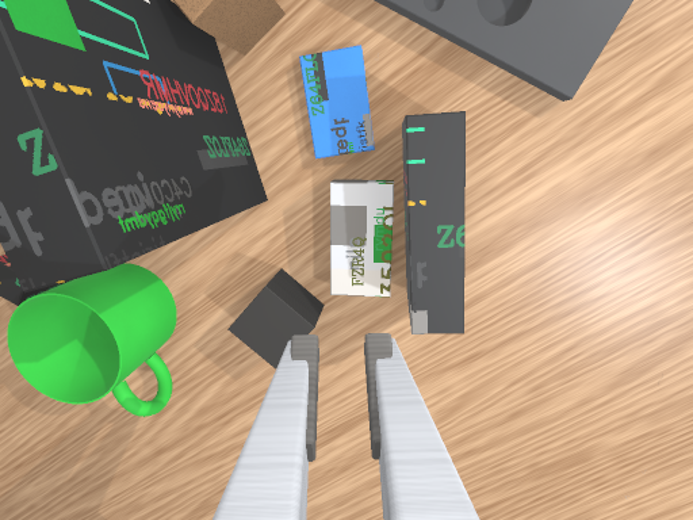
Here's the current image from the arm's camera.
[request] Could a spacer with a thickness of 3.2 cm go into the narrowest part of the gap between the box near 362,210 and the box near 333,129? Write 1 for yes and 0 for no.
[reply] 0
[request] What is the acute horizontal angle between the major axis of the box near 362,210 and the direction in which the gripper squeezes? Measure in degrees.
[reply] 89
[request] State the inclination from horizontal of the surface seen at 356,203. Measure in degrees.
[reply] 0
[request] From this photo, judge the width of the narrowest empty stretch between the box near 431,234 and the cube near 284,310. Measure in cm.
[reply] 6.1
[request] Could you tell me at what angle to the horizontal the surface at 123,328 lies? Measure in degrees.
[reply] 90
